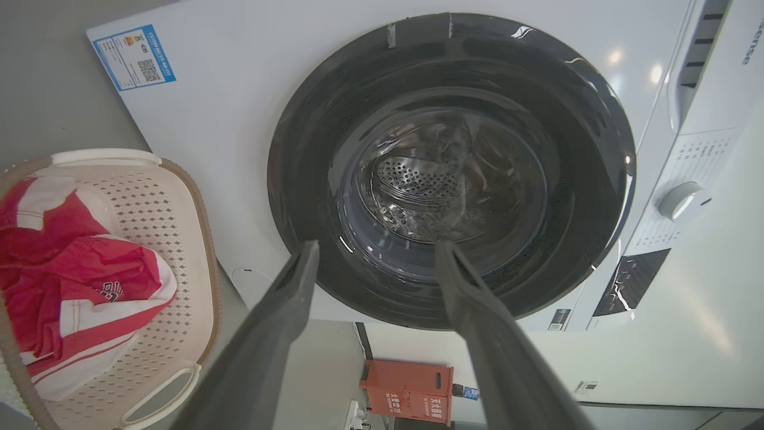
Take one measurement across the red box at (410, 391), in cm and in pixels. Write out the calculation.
Physical size: about 45.1 cm
Edge pixels: (360, 386), (452, 396)
Size in the image = sqrt((452 - 360)^2 + (396 - 386)^2) = 93 px
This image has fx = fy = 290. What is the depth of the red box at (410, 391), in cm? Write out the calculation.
Depth = focal length * physical size / size in the image = 290 * 45.1 / 93 = 140.6 cm
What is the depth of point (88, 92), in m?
0.38
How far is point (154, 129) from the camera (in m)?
0.43
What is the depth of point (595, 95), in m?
0.30
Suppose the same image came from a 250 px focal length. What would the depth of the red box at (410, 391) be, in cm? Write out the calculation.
Depth = focal length * physical size / size in the image = 250 * 45.1 / 93 = 121.2 cm
